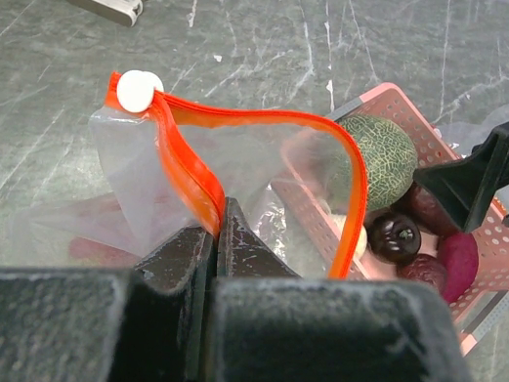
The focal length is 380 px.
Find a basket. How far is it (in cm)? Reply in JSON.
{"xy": [506, 259], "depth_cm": 48.1}
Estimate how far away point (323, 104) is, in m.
0.578
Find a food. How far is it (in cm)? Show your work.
Position in the image: (395, 238)
Edges: (369, 231), (420, 244)
Apparent size = √((420 - 369)² + (244 - 231)²) = 53 px
True size ≈ 6.3 cm
Distance = focal length · true size / apparent size = 380 · 6.3 / 53 = 45.2 cm
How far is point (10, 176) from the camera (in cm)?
43.9
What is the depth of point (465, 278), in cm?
47.9
